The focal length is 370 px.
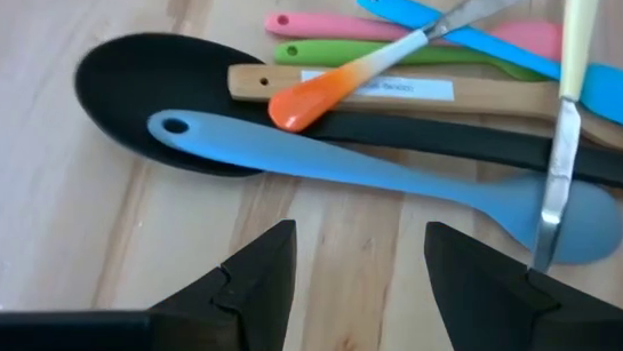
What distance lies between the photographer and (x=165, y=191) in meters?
0.199

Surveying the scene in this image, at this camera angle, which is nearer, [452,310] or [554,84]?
[452,310]

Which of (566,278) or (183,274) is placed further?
(566,278)

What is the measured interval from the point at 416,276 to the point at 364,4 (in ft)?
0.547

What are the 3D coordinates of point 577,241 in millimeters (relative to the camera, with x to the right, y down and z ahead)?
(162, 40, 215)

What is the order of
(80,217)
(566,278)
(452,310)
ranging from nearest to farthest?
(452,310)
(80,217)
(566,278)

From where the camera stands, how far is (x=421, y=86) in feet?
0.715

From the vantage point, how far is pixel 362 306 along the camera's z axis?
0.655 ft

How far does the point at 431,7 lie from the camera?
25.2 cm

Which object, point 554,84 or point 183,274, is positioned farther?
point 554,84

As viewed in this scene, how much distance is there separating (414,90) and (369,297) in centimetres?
12.1

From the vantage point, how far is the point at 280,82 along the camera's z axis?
204 mm

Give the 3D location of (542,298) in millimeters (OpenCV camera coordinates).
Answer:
(39, 21, 61)

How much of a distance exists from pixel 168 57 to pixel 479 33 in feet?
0.606

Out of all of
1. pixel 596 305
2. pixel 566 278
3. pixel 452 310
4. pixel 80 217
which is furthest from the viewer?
pixel 566 278

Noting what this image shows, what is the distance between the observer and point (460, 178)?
218 mm

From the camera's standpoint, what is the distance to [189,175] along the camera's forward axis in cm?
20.2

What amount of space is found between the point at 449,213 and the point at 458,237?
137mm

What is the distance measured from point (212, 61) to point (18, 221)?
12.3 cm

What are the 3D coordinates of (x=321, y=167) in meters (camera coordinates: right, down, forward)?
(0.006, -0.004, 0.196)

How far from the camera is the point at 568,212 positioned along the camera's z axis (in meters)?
0.217

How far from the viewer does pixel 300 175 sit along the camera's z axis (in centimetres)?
19.7

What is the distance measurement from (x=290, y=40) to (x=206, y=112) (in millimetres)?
76
